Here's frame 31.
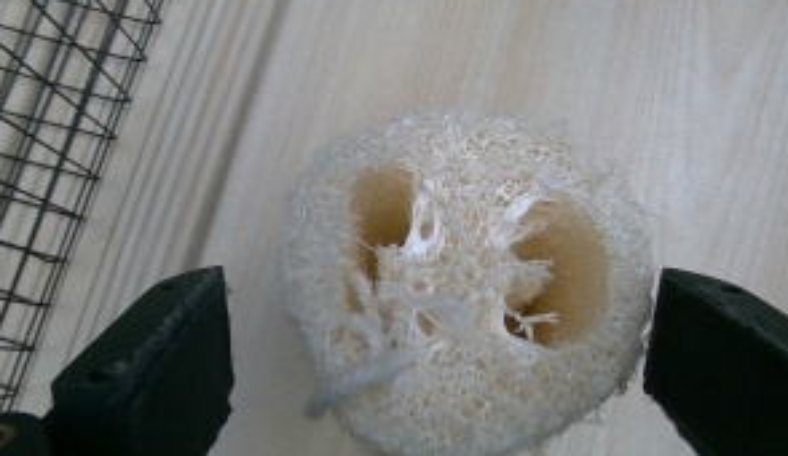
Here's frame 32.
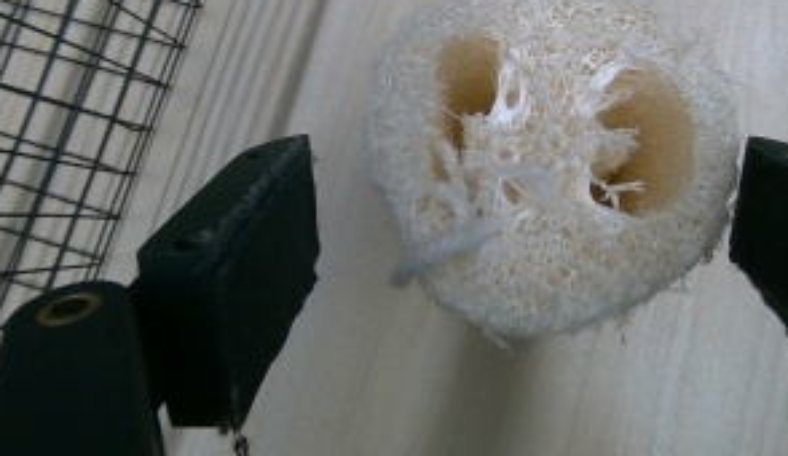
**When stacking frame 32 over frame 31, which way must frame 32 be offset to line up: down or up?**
down

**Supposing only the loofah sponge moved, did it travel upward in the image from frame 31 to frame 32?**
yes

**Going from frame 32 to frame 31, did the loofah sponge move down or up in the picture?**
down

